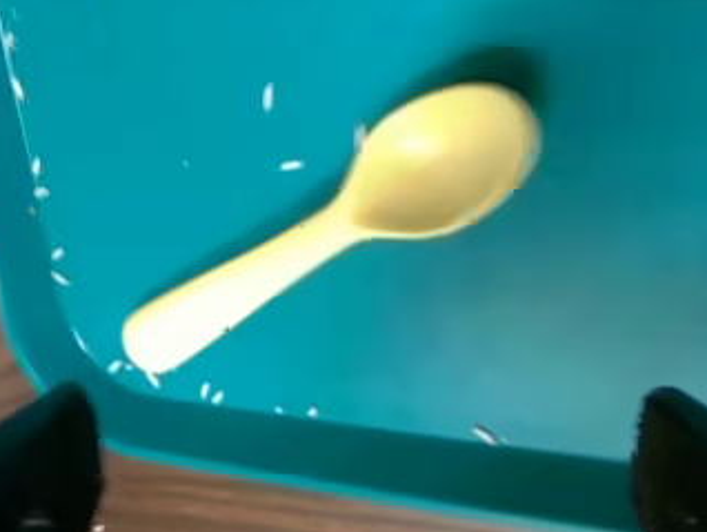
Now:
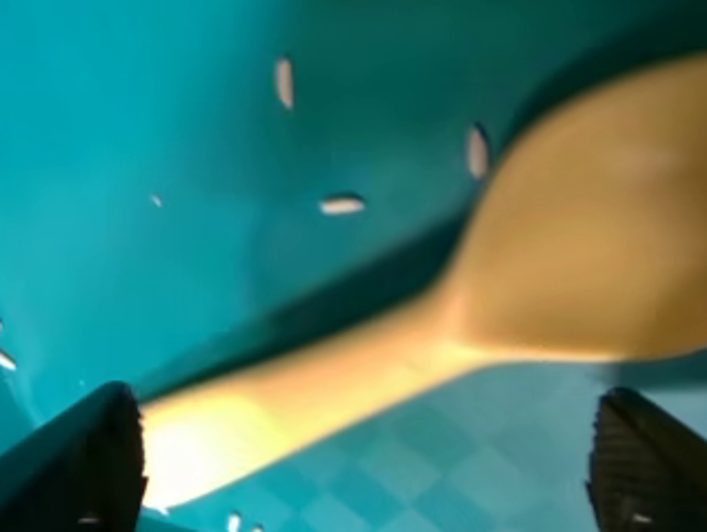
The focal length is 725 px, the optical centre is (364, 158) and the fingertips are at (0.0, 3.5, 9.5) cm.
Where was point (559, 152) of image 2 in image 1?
[394, 129]
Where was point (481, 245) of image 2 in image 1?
[353, 171]
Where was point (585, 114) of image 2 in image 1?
[407, 112]
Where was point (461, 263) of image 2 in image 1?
[344, 182]
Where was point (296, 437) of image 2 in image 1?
[253, 303]
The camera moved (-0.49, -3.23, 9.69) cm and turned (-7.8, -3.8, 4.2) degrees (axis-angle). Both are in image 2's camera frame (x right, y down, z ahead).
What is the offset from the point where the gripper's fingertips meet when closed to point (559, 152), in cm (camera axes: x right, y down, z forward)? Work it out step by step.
Match in image 1: (394, 129)
Lens distortion: small
Corrected for the turn = (394, 129) rotated by (7.8, 3.8, -4.2) degrees = (437, 25)
Parallax in y = 25 − 152 = -127 px
Pixels from centre = 25 − 158 = -133 px
Depth = (focal length × move down − pixels from centre × move ahead) ÷ parallax = (725 × (-3.23) − (-133) × 9.69) ÷ (-127) = (-2341.75 − (-1288.77)) ÷ (-127) = -1052.98 ÷ (-127) = 8.3 cm
Right of the camera = (x − centre x) × depth ÷ focal length = (559 − 364) × 8.3 ÷ 725 = 2.2 cm
Down from the camera = (y − centre y) × depth ÷ focal length = (152 − 158) × 8.3 ÷ 725 = -0.1 cm
Offset = (right, down, depth) − fingertips = (2.2, -0.1, 8.3) − (0.0, 3.5, 9.5) = (2.2, -3.6, -1.2) cm
Between the fingers? no
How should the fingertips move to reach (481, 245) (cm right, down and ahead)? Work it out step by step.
Match in image 1: (353, 171)
Lens distortion: small
Corrected for the turn = (353, 171) rotated by (7.8, 3.8, -4.2) degrees = (399, 71)
Parallax in y = 71 − 245 = -174 px
Pixels from centre = 71 − 158 = -87 px
Depth = (focal length × move down − pixels from centre × move ahead) ÷ parallax = (725 × (-3.23) − (-87) × 9.69) ÷ (-174) = (-2341.75 − (-843.03)) ÷ (-174) = -1498.72 ÷ (-174) = 8.6 cm
Right of the camera = (x − centre x) × depth ÷ focal length = (481 − 364) × 8.6 ÷ 725 = 1.4 cm
Down from the camera = (y − centre y) × depth ÷ focal length = (245 − 158) × 8.6 ÷ 725 = 1.0 cm
Offset = (right, down, depth) − fingertips = (1.4, 1.0, 8.6) − (0.0, 3.5, 9.5) = (1.4, -2.5, -0.9) cm
Between the fingers? no
